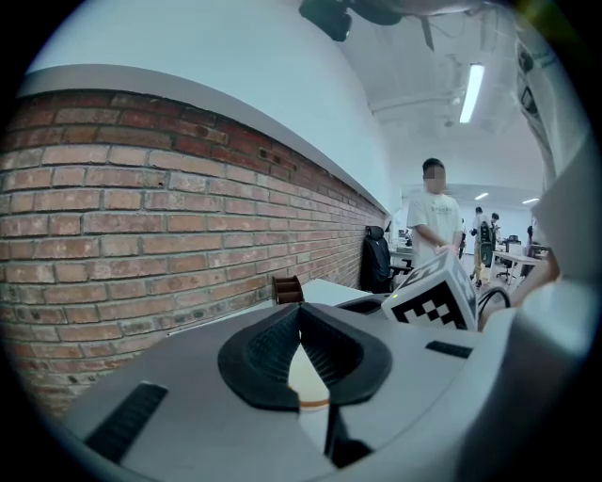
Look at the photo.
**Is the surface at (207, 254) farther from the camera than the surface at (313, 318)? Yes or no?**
Yes.

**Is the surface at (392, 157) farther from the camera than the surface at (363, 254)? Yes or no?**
Yes.

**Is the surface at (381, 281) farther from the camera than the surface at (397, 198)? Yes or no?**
No.

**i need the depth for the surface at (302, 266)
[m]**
Roughly 0.76 metres.

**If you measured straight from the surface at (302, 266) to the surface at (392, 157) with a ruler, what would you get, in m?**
Roughly 3.65 metres.

